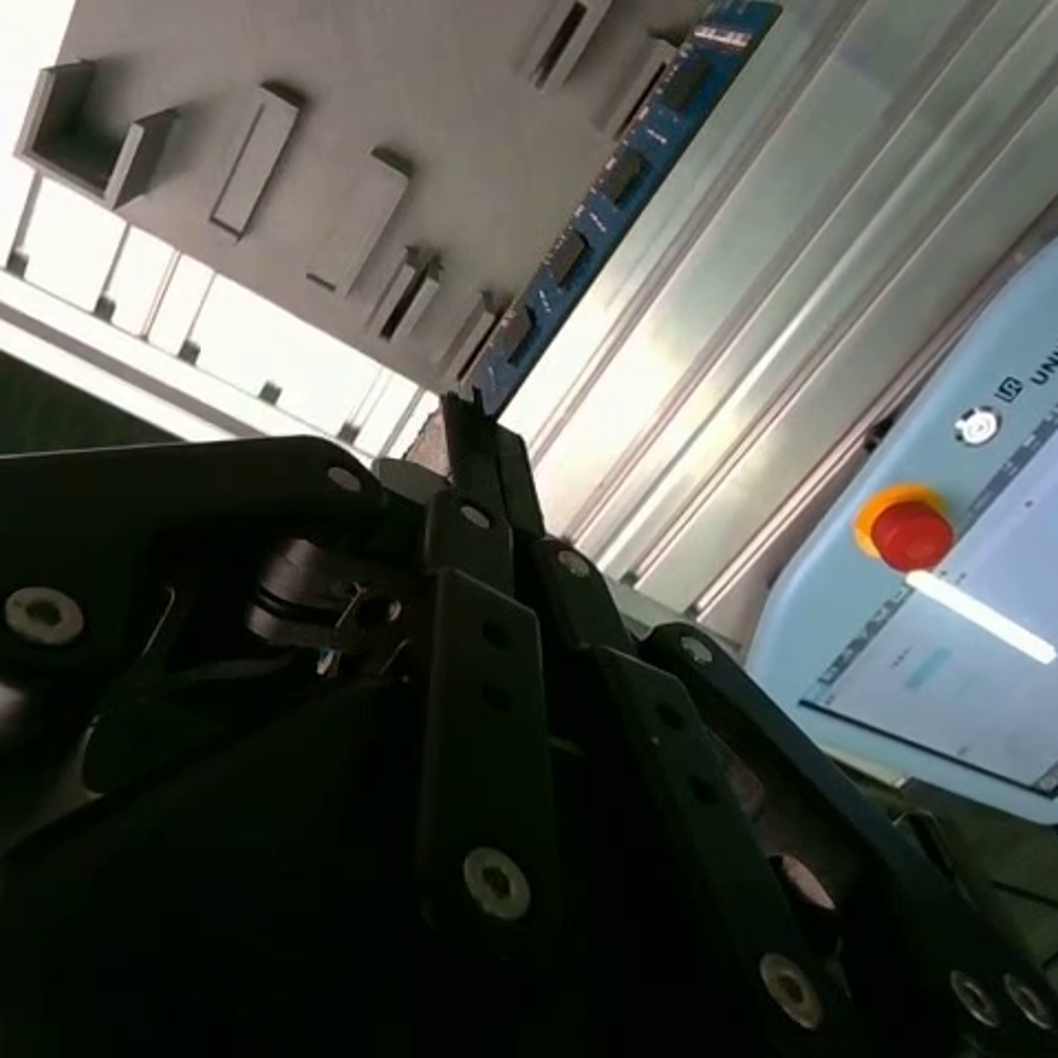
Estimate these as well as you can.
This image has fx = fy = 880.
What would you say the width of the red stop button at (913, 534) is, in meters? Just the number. 0.031
